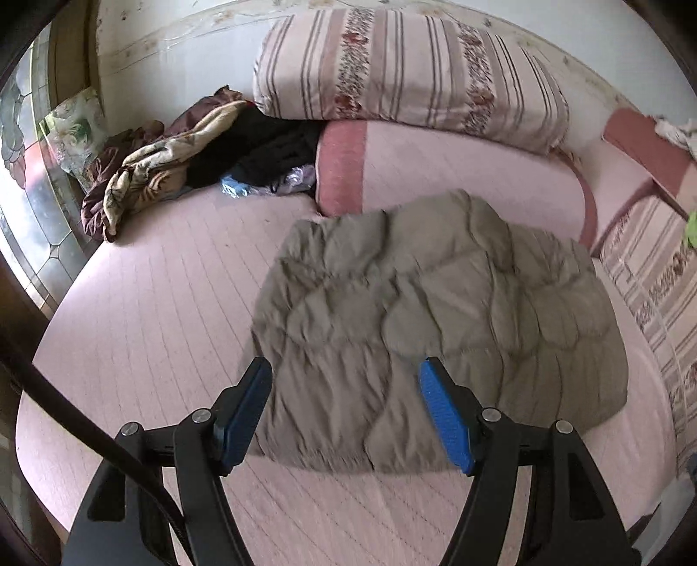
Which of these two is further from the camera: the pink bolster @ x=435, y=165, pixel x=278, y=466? The pink bolster @ x=435, y=165.
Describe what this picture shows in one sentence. A two-fingered black gripper with blue pads reaches toward a grey-olive quilted item spread on a pink surface, with striped and pink cushions and a pile of crumpled fabric behind it.
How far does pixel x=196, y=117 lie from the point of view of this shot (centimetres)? Approximately 52.9 cm.
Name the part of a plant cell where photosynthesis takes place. The chloroplast
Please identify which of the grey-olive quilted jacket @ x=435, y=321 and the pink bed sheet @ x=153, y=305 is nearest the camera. The grey-olive quilted jacket.
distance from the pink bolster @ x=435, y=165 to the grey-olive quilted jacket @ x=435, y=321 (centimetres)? Approximately 42.4 cm.
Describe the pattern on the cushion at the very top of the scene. It has lengthwise-spaced stripes in pale and mauve tones, with bands of reddish floral motifs.
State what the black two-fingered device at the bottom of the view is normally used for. Grasping and holding objects
